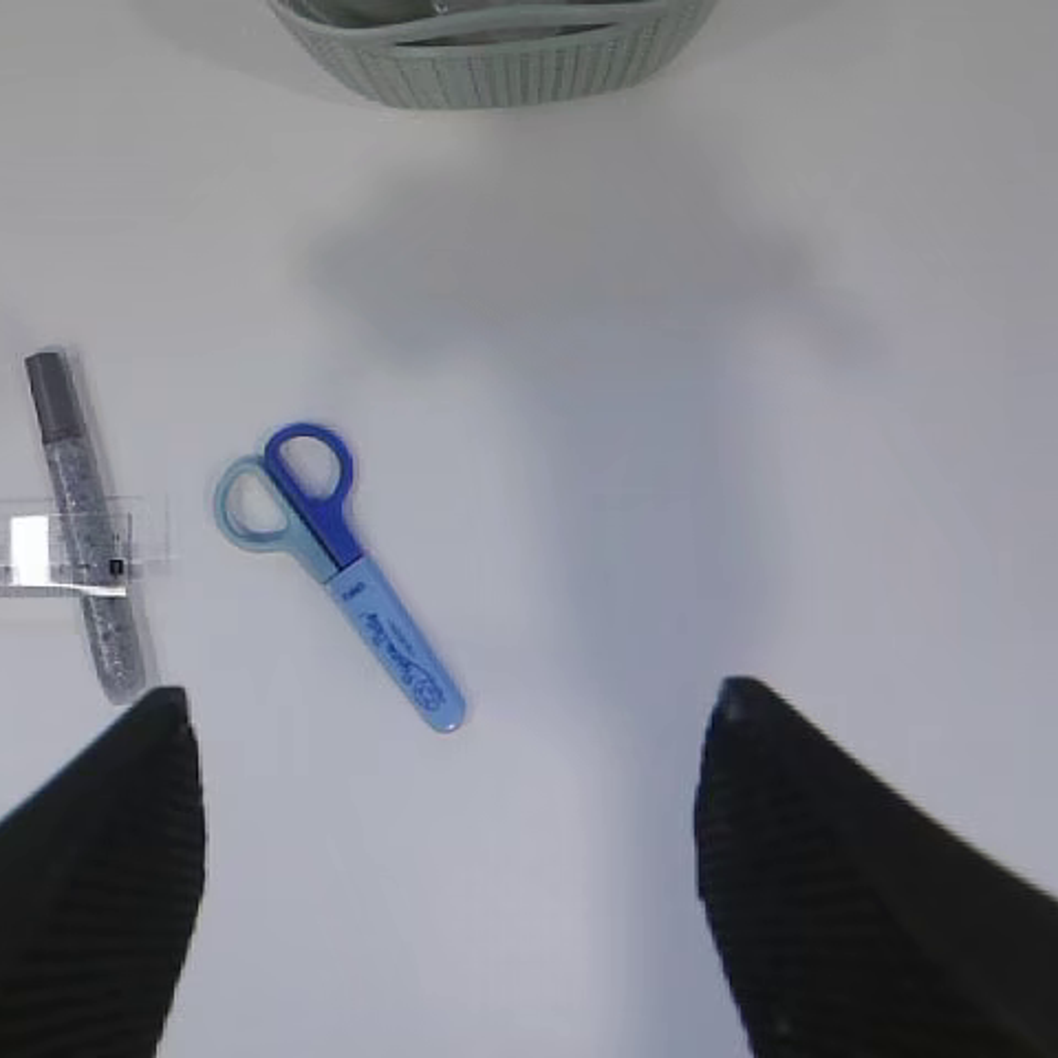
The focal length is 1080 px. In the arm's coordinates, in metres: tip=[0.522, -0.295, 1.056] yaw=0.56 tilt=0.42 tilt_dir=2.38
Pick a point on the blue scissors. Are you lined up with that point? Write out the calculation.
Blue scissors: at (314, 534)
Spot straight below the gripper: (512, 543)
Gap right in the image ≈ -0.071 m
Gap up in the image ≈ 0.003 m
Image right, in the arm's axes = (cos(yaw), sin(yaw)) = (cos(0.56), sin(0.56)) = (0.847, 0.531)
Image up, in the arm's axes = (-sin(yaw), cos(yaw)) = (-0.531, 0.847)
Move = gap right * image right + gap up * image up = -0.071 * (0.847, 0.531) + 0.003 * (-0.531, 0.847) = (-0.062, -0.035) m
New position = tip + move = (0.522, -0.295) + (-0.062, -0.035) = (0.460, -0.330) m
Distance to move = sqrt((-0.062)^2 + (-0.035)^2) = 0.071 m
Lined up (within 0.02 m)? 0.071 >= 0.02, so no
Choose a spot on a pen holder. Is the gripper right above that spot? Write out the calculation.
Pen holder: at (521, 54)
Spot straight below the gripper: (512, 543)
Gap right in the image ≈ 0.006 m
Gap up in the image ≈ 0.150 m
Image right, in the arm's axes = (cos(yaw), sin(yaw)) = (cos(0.56), sin(0.56)) = (0.847, 0.531)
Image up, in the arm's axes = (-sin(yaw), cos(yaw)) = (-0.531, 0.847)
Move = gap right * image right + gap up * image up = 0.006 * (0.847, 0.531) + 0.150 * (-0.531, 0.847) = (-0.075, 0.130) m
New position = tip + move = (0.522, -0.295) + (-0.075, 0.130) = (0.447, -0.165) m
Distance to move = sqrt((-0.075)^2 + 0.130^2) = 0.150 m
Lined up (within 0.02 m)? 0.150 >= 0.02, so no
